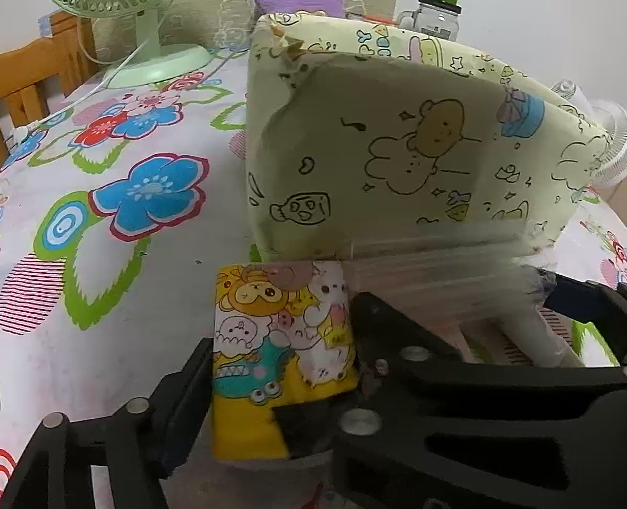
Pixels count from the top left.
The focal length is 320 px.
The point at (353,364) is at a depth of 99 mm.
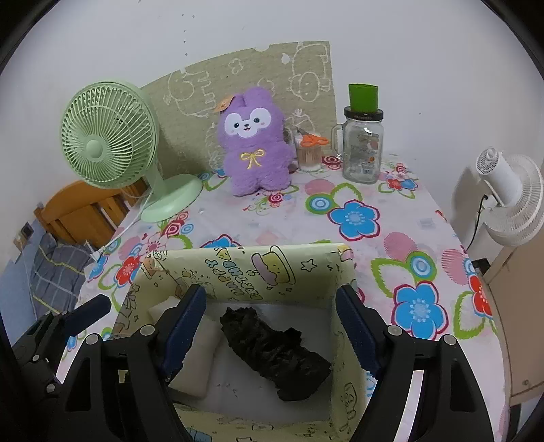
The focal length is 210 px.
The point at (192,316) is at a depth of 92 mm.
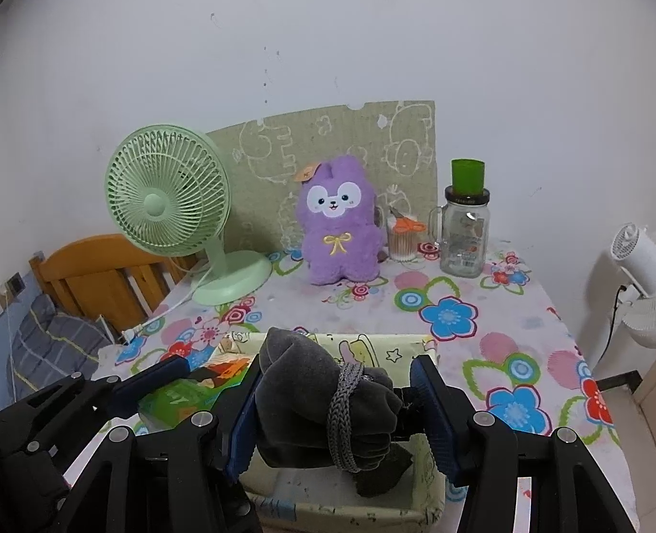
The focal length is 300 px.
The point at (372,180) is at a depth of 537 mm.
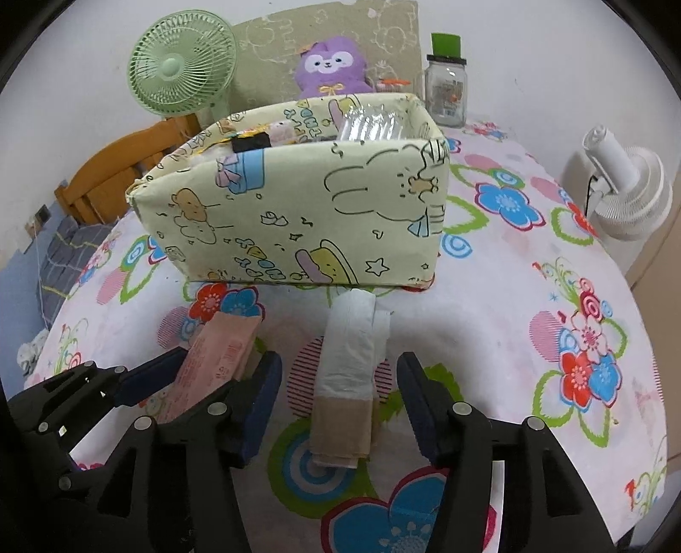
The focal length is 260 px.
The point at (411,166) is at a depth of 99 mm.
